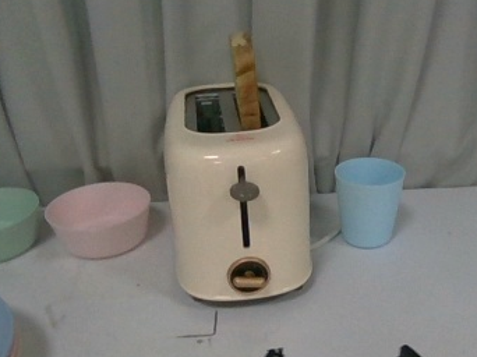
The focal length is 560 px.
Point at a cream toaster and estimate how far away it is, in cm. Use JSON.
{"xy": [236, 179], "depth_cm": 46.9}
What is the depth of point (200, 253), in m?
0.507
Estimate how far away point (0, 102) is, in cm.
65.3
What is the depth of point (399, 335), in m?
0.506
